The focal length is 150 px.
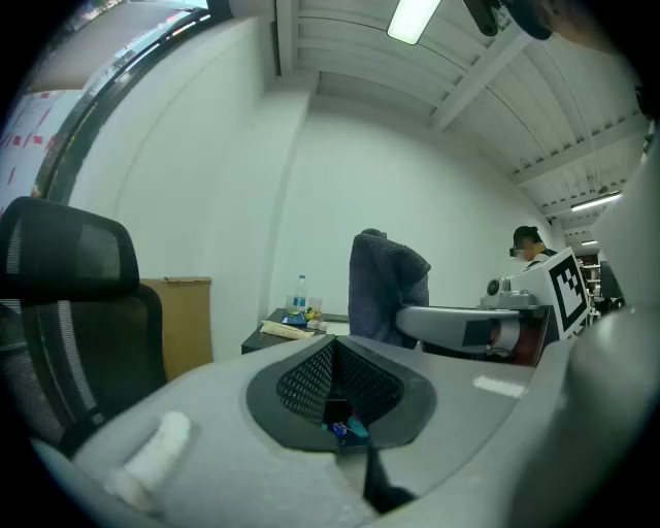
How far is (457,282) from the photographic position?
1.128m

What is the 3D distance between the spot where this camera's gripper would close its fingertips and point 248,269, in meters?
0.717

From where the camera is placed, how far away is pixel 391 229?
1060mm

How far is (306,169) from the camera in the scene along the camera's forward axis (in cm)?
99.6

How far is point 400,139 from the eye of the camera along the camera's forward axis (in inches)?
46.02

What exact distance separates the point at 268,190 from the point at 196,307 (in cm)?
67.1

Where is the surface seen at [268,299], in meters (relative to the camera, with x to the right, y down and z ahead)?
(-0.366, 0.221, 0.874)

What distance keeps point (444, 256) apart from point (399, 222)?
0.505m

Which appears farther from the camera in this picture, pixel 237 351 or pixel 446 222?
pixel 446 222

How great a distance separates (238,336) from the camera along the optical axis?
67.4 centimetres

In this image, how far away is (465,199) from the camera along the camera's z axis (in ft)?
4.084

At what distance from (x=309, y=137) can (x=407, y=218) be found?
98.7 cm

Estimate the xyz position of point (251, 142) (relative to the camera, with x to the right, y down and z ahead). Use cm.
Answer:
(-47.3, -71.5, 73.5)

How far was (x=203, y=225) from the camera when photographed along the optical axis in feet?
2.090

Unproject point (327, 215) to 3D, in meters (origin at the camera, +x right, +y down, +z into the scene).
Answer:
(-0.020, -0.311, 0.993)

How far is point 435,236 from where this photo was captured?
1.123 metres

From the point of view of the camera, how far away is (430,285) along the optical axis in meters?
1.074

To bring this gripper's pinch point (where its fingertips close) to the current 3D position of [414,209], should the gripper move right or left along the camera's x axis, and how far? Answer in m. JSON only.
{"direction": "right", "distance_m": 0.651}

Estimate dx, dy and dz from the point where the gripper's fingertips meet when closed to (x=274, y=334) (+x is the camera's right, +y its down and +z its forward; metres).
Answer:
(-0.214, 0.215, 0.420)

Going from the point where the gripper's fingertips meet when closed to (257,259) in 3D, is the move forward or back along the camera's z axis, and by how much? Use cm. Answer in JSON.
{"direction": "forward", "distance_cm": 60.2}

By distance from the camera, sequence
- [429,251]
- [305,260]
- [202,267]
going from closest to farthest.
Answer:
[202,267] → [305,260] → [429,251]

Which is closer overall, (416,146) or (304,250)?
(304,250)

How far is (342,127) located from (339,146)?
0.251 metres

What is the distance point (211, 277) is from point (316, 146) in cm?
112.9

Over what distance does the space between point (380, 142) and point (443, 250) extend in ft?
3.508

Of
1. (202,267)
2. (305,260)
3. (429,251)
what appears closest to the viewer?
(202,267)

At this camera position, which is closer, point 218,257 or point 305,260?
point 218,257
